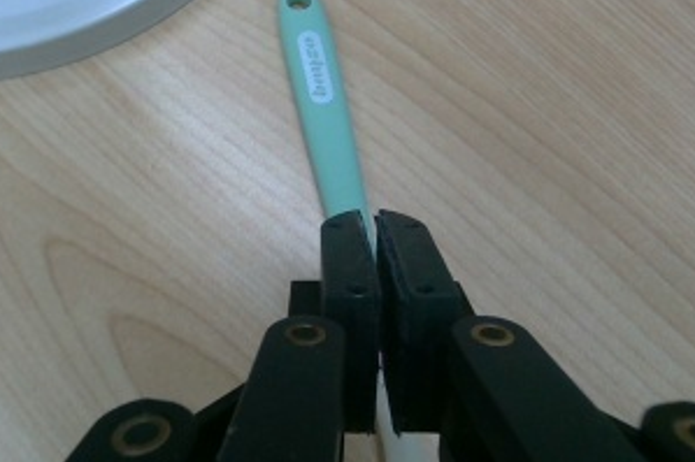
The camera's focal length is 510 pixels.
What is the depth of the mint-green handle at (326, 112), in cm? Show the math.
Physical span ≈ 1.4 cm
Endpoints: (301, 119), (347, 108)
Apparent span = sqrt((347 - 301)^2 + (119 - 108)^2) = 47 px
Depth = focal length * physical span / apparent span = 510 * 1.4 / 47 = 15.2 cm
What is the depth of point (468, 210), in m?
0.15
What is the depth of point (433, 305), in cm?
7.6
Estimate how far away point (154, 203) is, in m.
0.14
